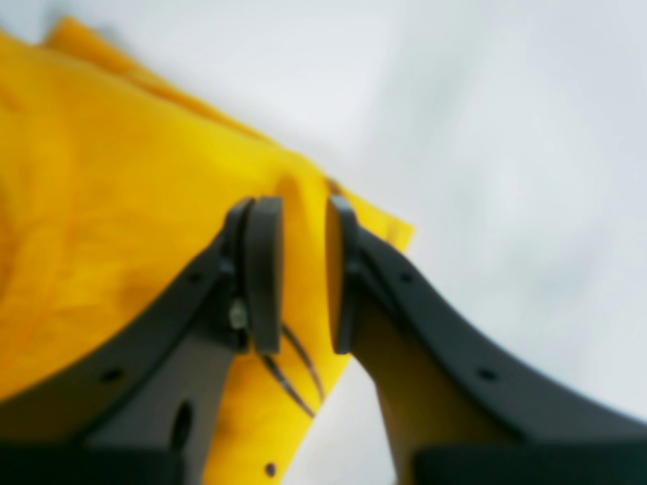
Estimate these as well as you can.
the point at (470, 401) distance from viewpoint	5.4 cm
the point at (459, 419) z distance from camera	5.8 cm
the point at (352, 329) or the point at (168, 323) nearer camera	the point at (168, 323)
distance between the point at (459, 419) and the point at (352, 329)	3.9 cm
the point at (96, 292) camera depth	19.6 cm
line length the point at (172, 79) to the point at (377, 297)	23.1 cm
